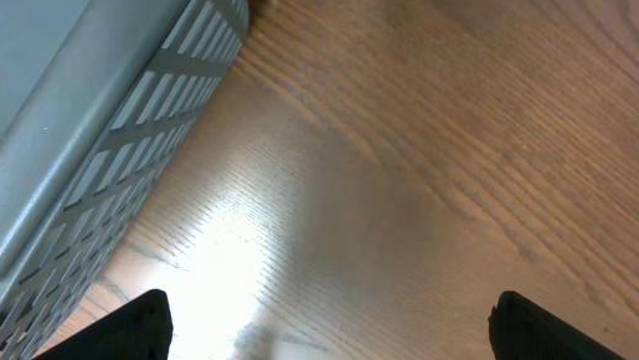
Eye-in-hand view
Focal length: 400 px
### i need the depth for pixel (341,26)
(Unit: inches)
Estimated at 14 in.

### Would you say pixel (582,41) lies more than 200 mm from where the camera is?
Yes.

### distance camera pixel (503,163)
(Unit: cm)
I'd estimate 38 cm.

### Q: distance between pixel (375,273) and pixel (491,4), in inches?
Roughly 11 in.

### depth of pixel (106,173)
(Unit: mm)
Depth: 180 mm.

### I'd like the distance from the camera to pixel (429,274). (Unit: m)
Roughly 0.39 m.

